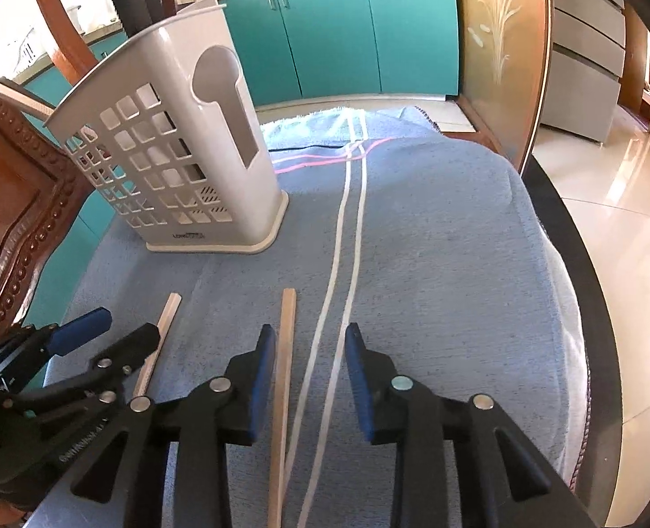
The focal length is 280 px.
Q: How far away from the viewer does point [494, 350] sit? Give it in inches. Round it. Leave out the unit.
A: 4
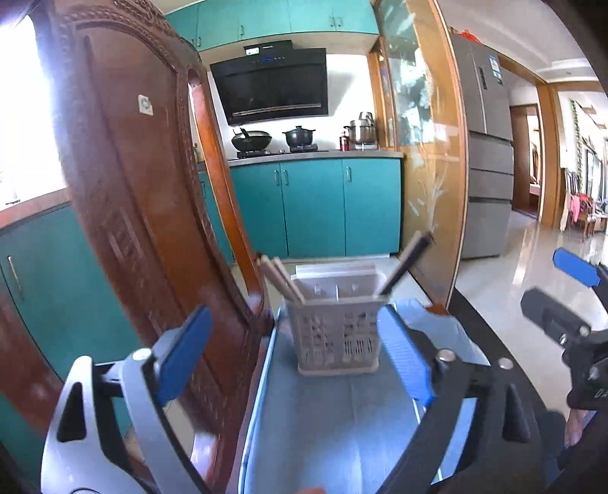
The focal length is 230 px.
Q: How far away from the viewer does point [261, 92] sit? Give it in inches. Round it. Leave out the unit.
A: 61
